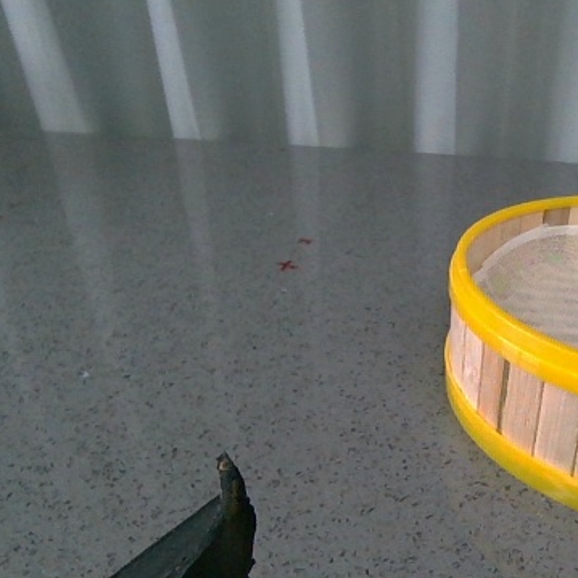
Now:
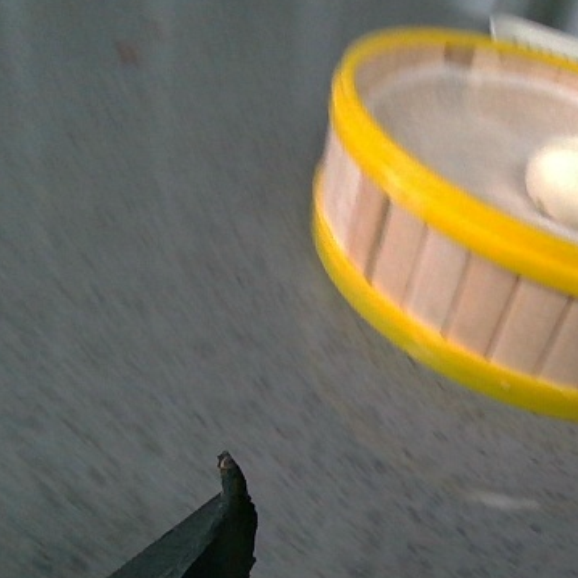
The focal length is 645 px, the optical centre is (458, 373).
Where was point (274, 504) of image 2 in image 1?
out of view
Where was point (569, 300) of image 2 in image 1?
out of view
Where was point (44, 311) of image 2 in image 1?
hidden
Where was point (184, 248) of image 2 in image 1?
[343, 424]
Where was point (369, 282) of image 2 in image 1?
[500, 433]
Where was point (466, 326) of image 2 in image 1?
out of view
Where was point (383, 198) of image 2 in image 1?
[502, 360]
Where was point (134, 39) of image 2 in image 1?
[291, 253]
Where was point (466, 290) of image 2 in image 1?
out of view
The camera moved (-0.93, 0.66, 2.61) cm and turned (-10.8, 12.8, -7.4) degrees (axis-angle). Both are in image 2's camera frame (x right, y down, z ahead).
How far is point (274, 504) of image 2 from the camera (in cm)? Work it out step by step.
In image 1: out of view, so can't triangulate
Estimated depth ≈ 17.5 cm
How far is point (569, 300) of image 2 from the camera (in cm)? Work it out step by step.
In image 1: out of view, so can't triangulate
Estimated depth ≈ 20.4 cm
